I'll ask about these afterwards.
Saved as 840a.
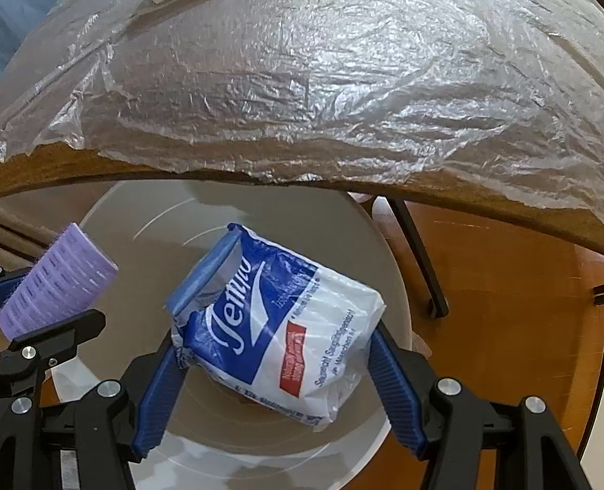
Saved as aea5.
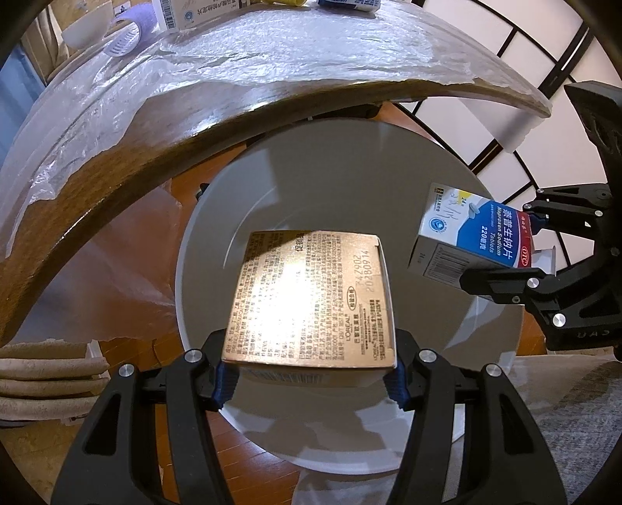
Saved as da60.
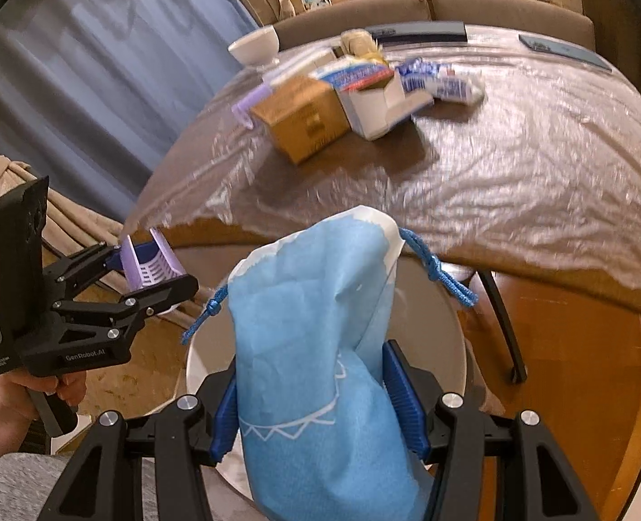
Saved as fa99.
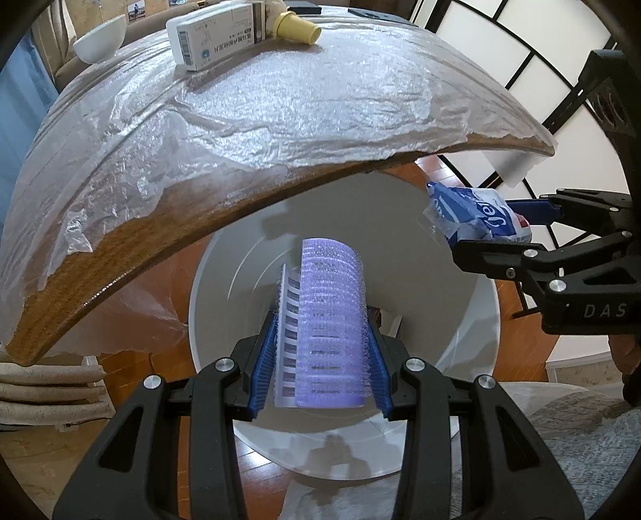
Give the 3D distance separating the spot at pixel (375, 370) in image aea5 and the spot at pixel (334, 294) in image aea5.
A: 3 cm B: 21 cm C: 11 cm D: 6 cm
A

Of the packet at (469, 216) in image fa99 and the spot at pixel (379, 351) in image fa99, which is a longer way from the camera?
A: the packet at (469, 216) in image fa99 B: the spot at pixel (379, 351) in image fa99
A

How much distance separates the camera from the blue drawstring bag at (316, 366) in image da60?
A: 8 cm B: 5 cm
A

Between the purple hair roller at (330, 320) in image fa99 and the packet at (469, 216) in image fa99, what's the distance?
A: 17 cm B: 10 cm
B

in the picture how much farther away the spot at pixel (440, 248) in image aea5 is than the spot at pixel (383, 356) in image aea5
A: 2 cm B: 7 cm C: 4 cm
C

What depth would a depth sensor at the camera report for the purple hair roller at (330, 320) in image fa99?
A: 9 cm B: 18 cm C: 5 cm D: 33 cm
A

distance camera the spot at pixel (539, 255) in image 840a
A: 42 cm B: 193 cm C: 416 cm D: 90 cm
D

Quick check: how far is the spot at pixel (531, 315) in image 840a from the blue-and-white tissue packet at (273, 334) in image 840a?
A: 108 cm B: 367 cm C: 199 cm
A

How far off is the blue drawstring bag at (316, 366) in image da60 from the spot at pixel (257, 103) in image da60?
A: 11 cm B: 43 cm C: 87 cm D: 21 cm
D

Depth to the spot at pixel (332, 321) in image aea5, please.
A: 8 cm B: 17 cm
A

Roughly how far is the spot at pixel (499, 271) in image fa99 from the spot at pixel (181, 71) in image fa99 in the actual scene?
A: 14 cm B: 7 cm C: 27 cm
C

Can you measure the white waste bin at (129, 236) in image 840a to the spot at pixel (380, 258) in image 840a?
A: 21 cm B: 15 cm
A

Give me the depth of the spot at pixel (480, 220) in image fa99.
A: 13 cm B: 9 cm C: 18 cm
A

